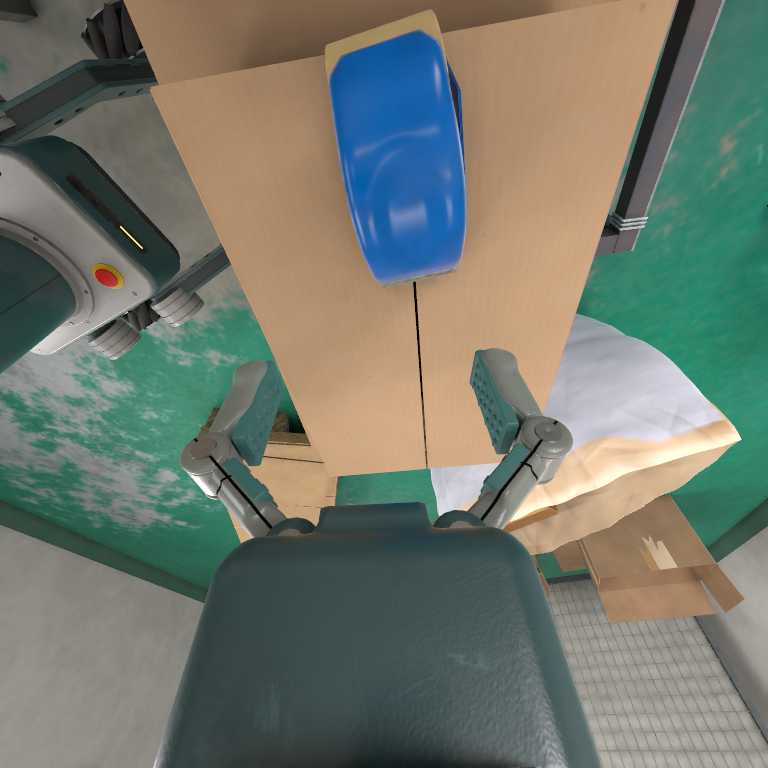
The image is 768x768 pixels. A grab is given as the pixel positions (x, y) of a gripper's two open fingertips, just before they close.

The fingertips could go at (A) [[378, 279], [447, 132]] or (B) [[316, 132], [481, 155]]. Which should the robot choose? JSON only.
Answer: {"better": "B", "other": "finger_hits_object"}

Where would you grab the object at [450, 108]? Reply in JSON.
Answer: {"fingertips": [[331, 201], [478, 163]]}

